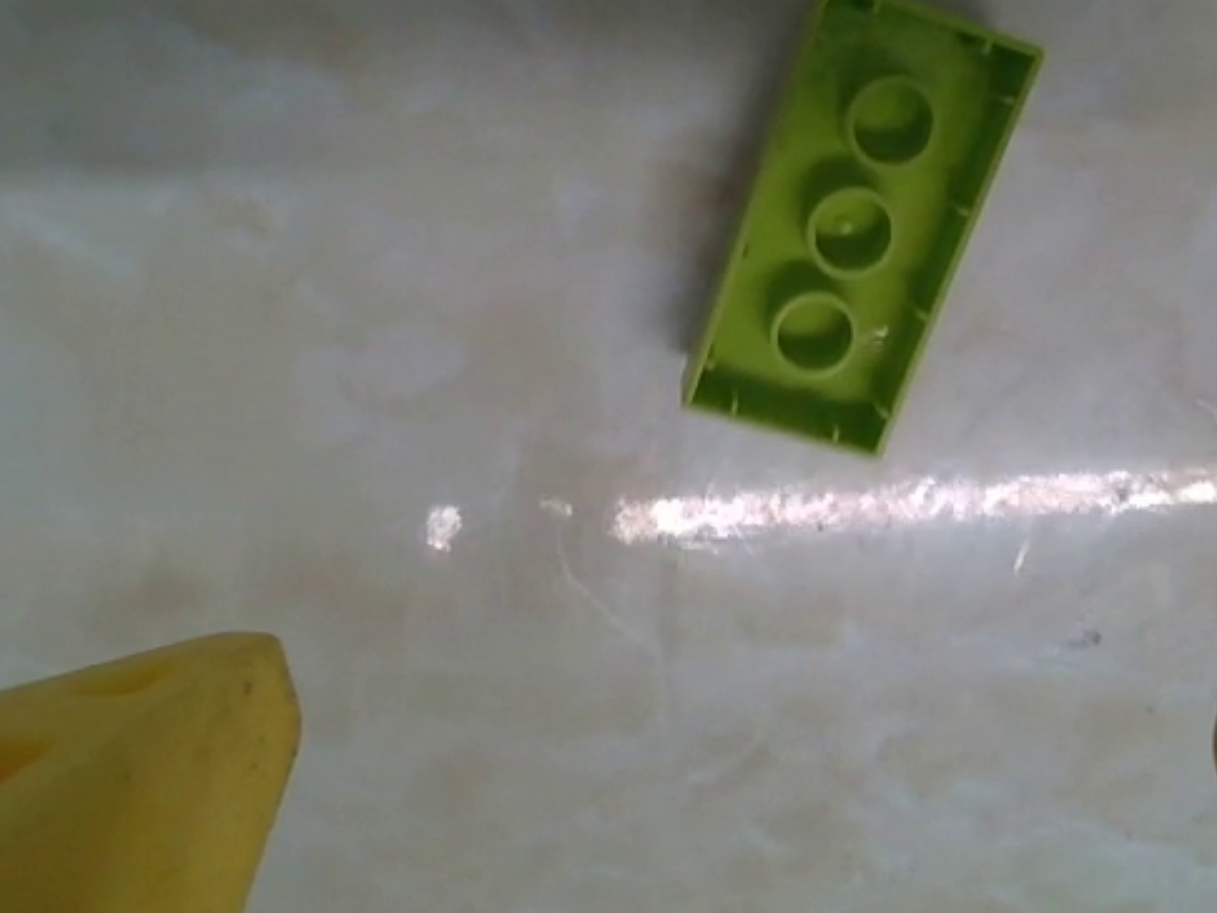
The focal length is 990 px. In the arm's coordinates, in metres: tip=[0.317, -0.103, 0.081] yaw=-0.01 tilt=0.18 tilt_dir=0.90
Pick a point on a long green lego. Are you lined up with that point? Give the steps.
Long green lego: at (861, 216)
Where the gripper would land: (710, 411)
Gap right in the image ≈ 0.022 m
Gap up in the image ≈ 0.034 m
Image right, in the arm's axes = (cos(yaw), sin(yaw)) = (cos(-0.01), sin(-0.01)) = (1.000, -0.010)
Image up, in the arm's axes = (-sin(yaw), cos(yaw)) = (0.010, 1.000)
Move = gap right × image right + gap up × image up = 0.022 × (1.000, -0.010) + 0.034 × (0.010, 1.000) = (0.022, 0.034) m
Goal = tip + move = (0.317, -0.103) + (0.022, 0.034) = (0.339, -0.069) m
Length of the move = √(0.022² + 0.034²) = 0.040 m
Lined up (within 0.02 m)? 0.040 ≥ 0.02, so no
